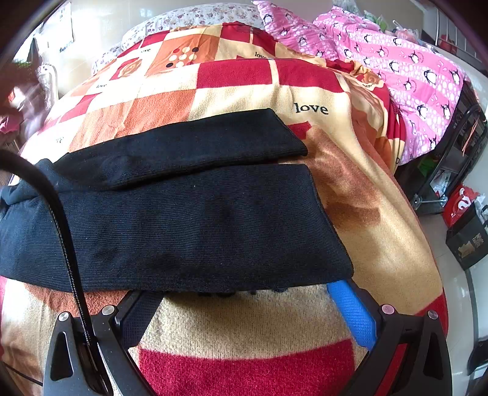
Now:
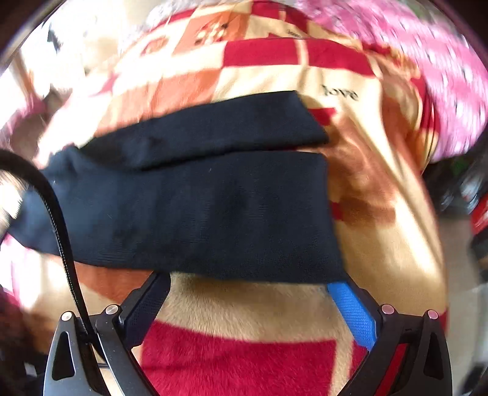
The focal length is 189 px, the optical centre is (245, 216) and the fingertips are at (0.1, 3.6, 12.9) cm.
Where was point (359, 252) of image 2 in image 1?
[351, 252]
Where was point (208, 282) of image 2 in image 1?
[207, 302]
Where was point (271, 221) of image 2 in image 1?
[267, 229]
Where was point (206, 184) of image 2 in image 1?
[192, 199]
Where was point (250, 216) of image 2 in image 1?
[242, 226]
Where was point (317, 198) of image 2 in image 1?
[309, 204]
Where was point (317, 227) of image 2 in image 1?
[314, 229]
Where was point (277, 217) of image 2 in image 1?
[272, 225]
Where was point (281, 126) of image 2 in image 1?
[261, 140]
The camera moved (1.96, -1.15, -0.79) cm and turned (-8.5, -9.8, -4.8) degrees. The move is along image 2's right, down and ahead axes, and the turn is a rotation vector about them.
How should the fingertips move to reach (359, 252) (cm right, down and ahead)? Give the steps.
In image 1: (351, 252)
Lens distortion: large, but it mostly cancels out here
Without the rotation = (351, 252) rotated by (8.5, 9.8, 4.8) degrees = (393, 237)
Disparity in x = 393 − 359 = 34 px
Pixels from centre = 393 − 245 = 148 px
Depth = (focal length × move right − pixels from centre × move ahead) ÷ disparity = (189 × 1.96 − 148 × (-0.79)) ÷ 34 = (370.44 − (-116.92)) ÷ 34 = 487.36 ÷ 34 = 14.3 cm
Right of the camera ≈ 10.1 cm
Down from the camera ≈ 3.2 cm
From the fingertips = (right, down, depth) − fingertips = (10.1, 3.2, 14.3) − (0.1, 3.6, 12.9) = (10.0, -0.4, 1.4) cm
If I closed now, would that point be between the fingertips? no
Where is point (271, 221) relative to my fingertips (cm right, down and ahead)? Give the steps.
In image 1: (267, 229)
Lens distortion: small
Without the rotation = (267, 229) rotated by (8.5, 9.8, 4.8) degrees = (301, 204)
Disparity in x = 301 − 271 = 30 px
Pixels from centre = 301 − 245 = 56 px
Depth = (focal length × move right − pixels from centre × move ahead) ÷ disparity = (189 × 1.96 − 56 × (-0.79)) ÷ 30 = (370.44 − (-44.24)) ÷ 30 = 414.68 ÷ 30 = 13.8 cm
Right of the camera = (x − centre x) × depth ÷ focal length = (271 − 245) × 13.8 ÷ 189 = 1.9 cm
Down from the camera = (y − centre y) × depth ÷ focal length = (221 − 216) × 13.8 ÷ 189 = 0.4 cm
From the fingertips = (right, down, depth) − fingertips = (1.9, 0.4, 13.8) − (0.1, 3.6, 12.9) = (1.8, -3.2, 0.9) cm
If I closed now, would that point be between the fingertips? no
